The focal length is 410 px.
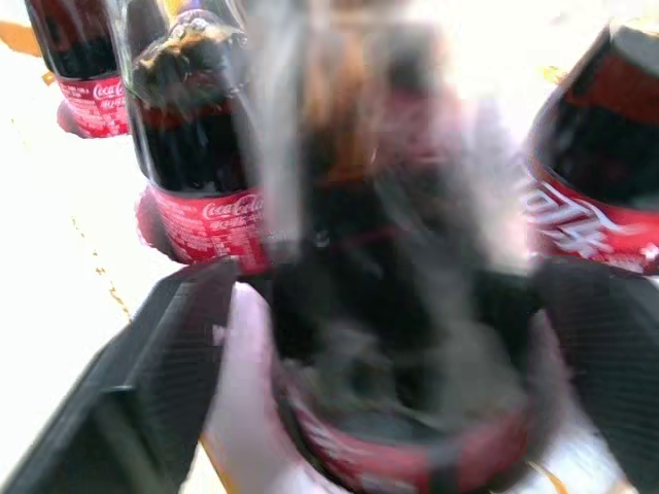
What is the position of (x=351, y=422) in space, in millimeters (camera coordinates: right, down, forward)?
(5, 31, 71)

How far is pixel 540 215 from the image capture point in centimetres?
10.3

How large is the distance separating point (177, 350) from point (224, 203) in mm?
47

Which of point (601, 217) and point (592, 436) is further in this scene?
point (601, 217)

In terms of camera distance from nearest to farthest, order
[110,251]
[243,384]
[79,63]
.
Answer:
1. [243,384]
2. [110,251]
3. [79,63]

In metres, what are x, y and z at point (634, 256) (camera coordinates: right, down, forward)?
(0.076, 0.003, 0.098)

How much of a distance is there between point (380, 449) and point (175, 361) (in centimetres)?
3.8

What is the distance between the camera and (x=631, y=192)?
89mm

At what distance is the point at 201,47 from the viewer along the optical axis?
0.282ft

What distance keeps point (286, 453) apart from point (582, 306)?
2.50 inches

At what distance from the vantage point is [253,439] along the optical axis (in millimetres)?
82

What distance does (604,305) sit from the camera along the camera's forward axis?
0.230 feet

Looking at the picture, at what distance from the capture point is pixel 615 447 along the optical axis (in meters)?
0.069

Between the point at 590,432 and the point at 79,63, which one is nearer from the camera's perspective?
the point at 590,432

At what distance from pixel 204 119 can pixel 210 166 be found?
0.036 feet

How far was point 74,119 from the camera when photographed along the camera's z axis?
152mm

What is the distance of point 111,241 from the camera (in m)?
0.111

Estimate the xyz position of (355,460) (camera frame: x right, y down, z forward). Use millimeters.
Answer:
(6, 38, 72)

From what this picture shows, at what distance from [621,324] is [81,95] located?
0.563 ft

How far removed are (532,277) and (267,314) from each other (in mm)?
60

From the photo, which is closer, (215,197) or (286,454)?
(286,454)

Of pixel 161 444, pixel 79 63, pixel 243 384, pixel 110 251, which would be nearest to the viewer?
pixel 161 444

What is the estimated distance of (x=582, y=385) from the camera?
0.251ft
